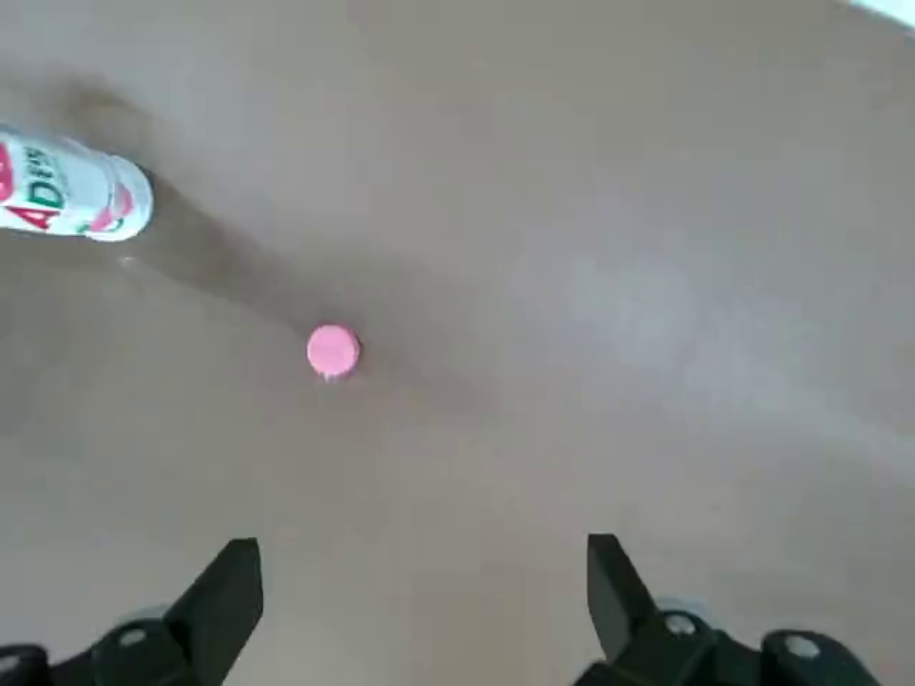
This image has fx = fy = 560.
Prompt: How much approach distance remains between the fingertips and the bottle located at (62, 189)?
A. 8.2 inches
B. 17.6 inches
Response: A.

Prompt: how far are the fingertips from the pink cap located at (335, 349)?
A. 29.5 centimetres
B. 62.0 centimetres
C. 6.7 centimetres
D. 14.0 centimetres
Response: A.

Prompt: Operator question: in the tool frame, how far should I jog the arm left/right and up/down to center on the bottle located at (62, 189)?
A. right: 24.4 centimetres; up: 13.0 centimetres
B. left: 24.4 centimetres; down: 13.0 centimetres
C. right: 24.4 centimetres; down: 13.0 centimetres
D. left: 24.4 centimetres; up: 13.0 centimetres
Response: D.

